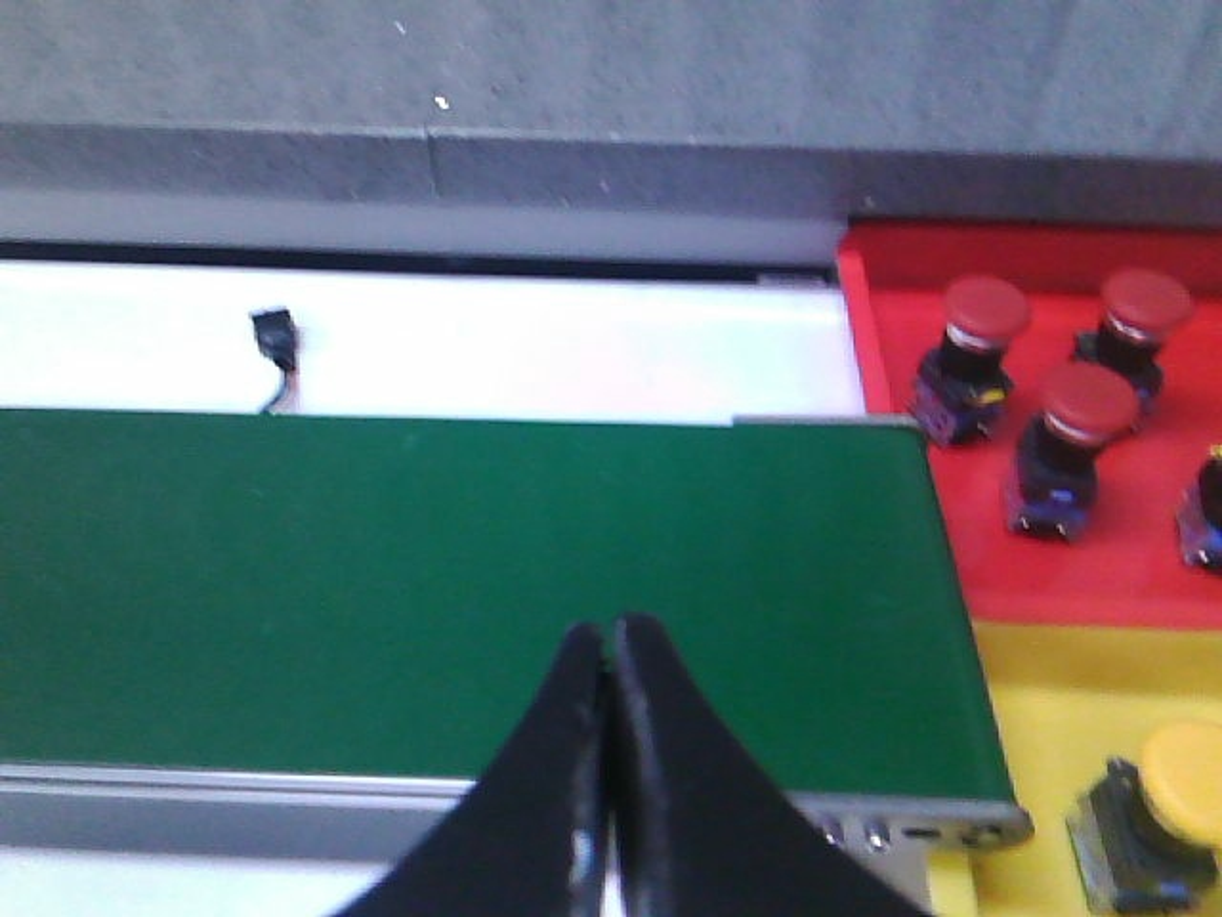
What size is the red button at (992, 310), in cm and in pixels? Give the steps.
Actual span ≈ 3.7 cm
Opposite edges: (946, 290), (1027, 325)
Apparent span = √((1027 − 946)² + (325 − 290)²) = 88 px
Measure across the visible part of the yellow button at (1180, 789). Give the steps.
Actual span ≈ 3.3 cm
Opposite edges: (1180, 723), (1180, 835)
Apparent span = 835 − 723 = 112 px
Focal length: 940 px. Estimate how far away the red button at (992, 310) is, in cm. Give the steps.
Distance = focal length × actual span / apparent span = 940 × 3.7 / 88 = 39.5 cm
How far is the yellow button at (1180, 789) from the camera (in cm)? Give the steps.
Distance = focal length × actual span / apparent span = 940 × 3.3 / 112 = 27.7 cm
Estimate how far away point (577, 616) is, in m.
0.329
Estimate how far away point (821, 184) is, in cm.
49.0
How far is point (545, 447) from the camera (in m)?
0.378
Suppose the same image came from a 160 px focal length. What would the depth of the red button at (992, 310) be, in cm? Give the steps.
Distance = focal length × actual span / apparent span = 160 × 3.7 / 88 = 6.7 cm
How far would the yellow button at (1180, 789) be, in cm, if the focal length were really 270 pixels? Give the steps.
Distance = focal length × actual span / apparent span = 270 × 3.3 / 112 = 8.0 cm
